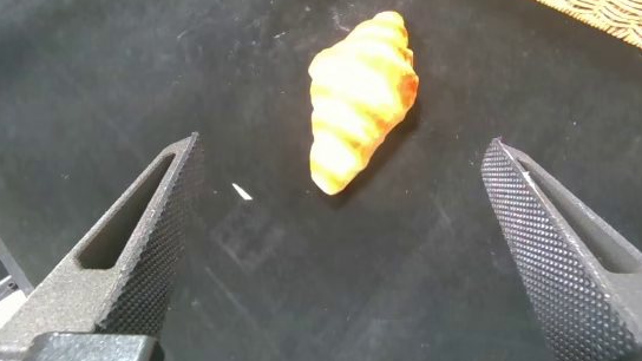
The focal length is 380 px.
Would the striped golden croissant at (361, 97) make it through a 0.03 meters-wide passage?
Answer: No.
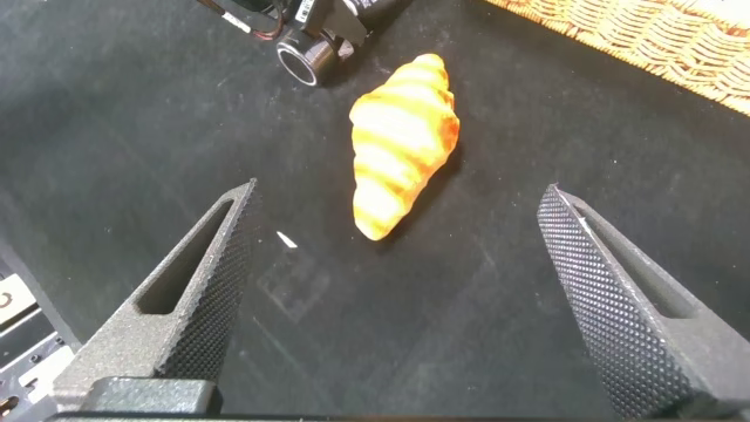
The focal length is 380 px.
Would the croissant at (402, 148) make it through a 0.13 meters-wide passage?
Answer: Yes.
